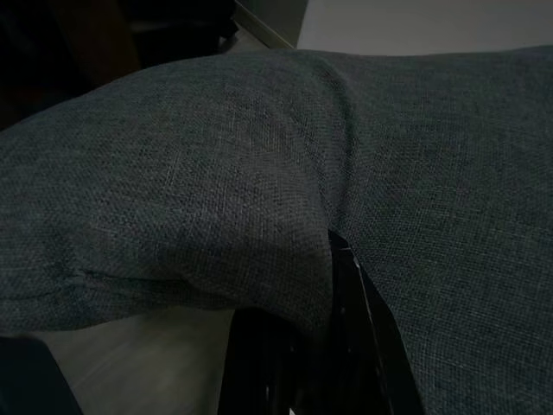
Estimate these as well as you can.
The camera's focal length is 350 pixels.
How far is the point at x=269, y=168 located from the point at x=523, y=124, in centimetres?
9.9 centimetres
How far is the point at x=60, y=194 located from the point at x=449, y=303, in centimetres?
9.3 centimetres
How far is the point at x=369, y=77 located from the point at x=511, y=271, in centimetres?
9.0 centimetres
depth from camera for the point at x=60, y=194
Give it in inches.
2.8 inches
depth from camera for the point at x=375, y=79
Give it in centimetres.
14.2 centimetres
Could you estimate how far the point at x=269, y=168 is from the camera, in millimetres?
80 millimetres
